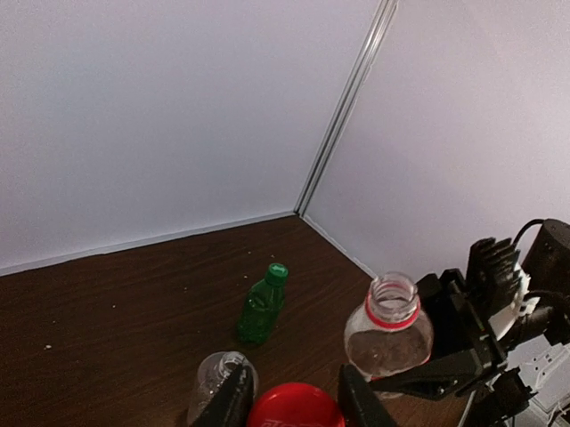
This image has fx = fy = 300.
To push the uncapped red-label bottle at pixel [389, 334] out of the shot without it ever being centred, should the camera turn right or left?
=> Left.
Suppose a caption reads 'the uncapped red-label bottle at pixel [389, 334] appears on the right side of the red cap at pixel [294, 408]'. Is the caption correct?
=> Yes.
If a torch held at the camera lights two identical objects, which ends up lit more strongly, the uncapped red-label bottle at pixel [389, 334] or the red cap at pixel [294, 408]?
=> The red cap.
